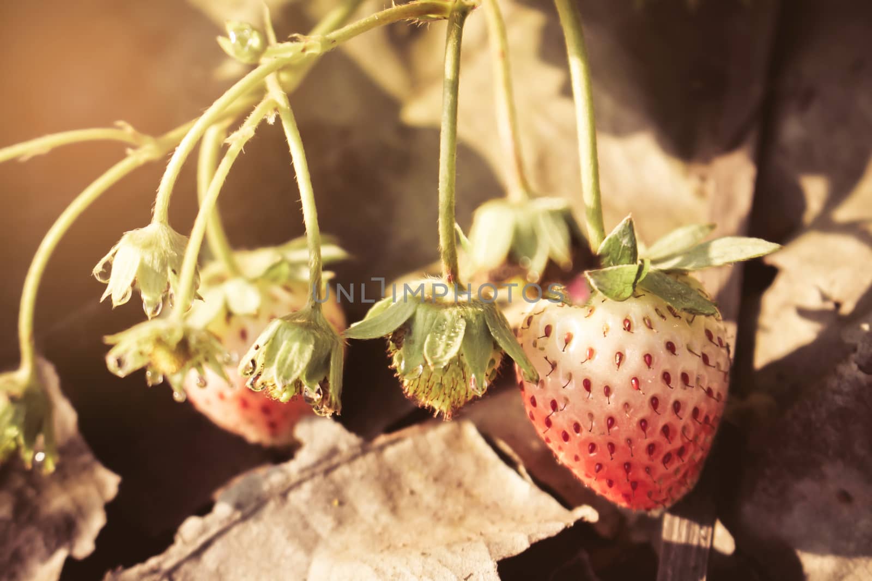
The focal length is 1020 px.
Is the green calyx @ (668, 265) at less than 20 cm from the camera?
yes

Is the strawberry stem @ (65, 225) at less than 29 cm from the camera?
yes

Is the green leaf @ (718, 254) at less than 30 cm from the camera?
yes

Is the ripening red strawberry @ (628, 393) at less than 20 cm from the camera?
yes

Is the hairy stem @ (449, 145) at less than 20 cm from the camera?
yes

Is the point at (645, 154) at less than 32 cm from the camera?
yes

